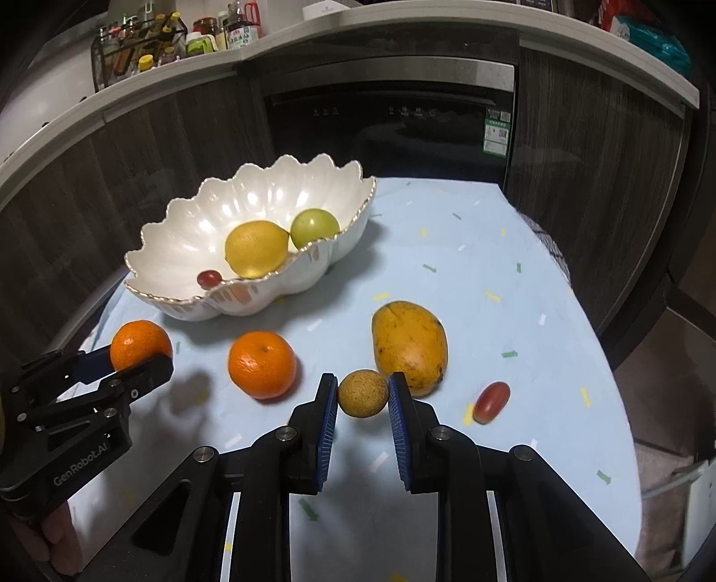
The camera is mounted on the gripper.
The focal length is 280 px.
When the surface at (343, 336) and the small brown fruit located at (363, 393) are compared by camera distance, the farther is the surface at (343, 336).
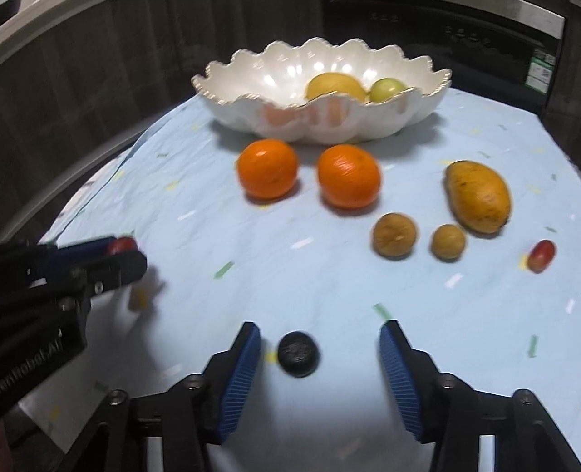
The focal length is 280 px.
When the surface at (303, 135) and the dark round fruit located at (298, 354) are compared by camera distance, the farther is the surface at (303, 135).
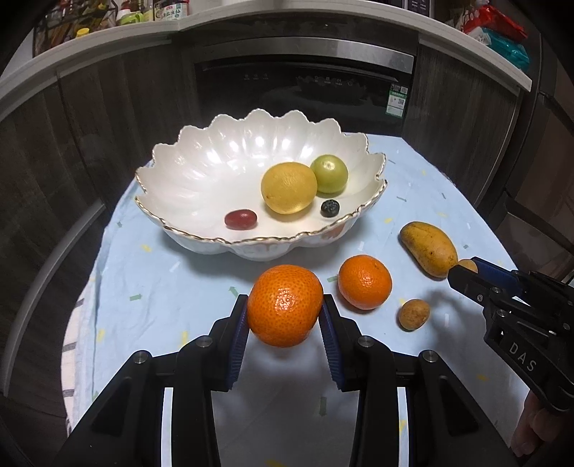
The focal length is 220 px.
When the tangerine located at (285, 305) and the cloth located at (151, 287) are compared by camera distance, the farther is the cloth.
